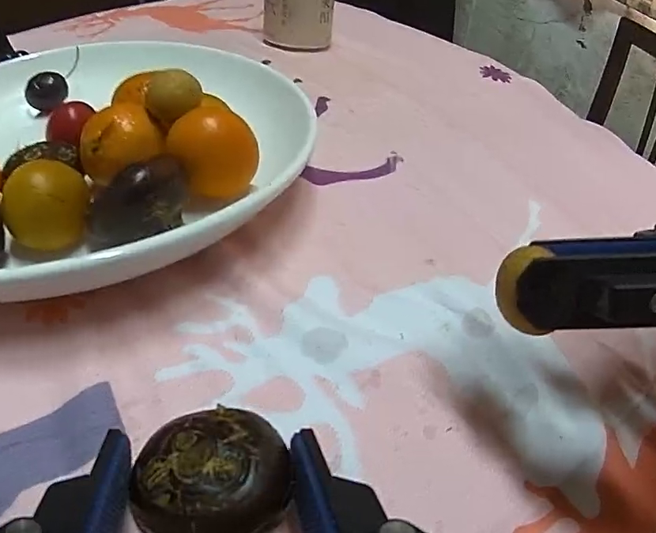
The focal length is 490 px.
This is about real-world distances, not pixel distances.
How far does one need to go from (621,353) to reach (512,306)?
4.42 inches

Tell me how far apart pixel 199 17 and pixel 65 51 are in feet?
0.773

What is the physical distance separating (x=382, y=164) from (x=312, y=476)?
7.99 inches

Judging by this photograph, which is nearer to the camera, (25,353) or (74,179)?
(25,353)

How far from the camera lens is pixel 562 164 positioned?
31.6cm

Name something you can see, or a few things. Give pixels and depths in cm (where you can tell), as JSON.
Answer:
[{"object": "dark brown water chestnut", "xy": [213, 497]}, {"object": "pale drink can", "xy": [297, 1], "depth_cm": 38.5}]

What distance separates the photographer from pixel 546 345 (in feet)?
0.615

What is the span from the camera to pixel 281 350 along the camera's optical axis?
163mm

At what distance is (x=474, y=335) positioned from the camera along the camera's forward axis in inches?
7.29

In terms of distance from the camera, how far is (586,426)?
0.524ft

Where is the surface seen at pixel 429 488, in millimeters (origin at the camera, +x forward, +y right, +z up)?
(135, 34, -65)

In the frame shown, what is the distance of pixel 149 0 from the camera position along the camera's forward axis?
38.56 inches

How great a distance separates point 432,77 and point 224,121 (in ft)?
0.901

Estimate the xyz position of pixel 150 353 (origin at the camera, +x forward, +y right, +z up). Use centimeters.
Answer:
(15.2, -5.9, -2.9)

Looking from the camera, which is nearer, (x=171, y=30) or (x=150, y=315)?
(x=150, y=315)

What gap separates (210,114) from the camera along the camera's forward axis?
0.185m

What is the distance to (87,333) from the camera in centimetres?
15.3

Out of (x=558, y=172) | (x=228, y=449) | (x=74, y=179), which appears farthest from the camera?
(x=558, y=172)
